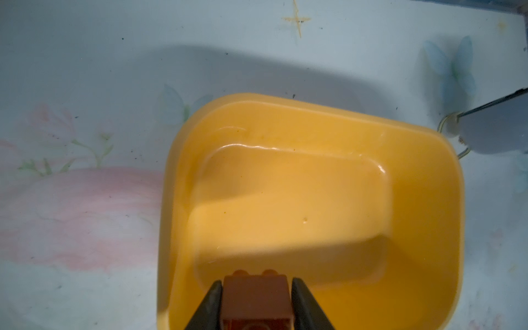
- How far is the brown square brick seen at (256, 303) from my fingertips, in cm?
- Roughly 1.6 cm
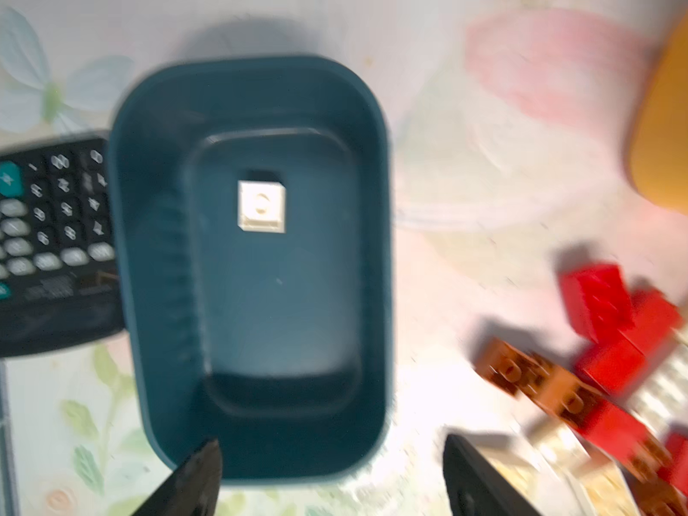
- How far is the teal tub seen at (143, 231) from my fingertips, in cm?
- Roughly 17.2 cm
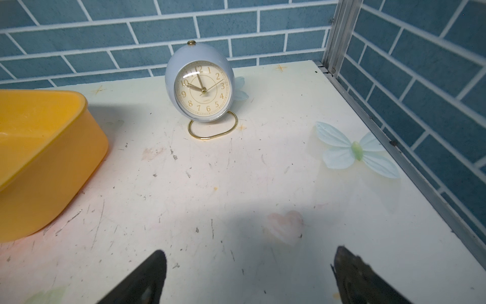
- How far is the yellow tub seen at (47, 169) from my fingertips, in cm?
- Roughly 20.2 cm
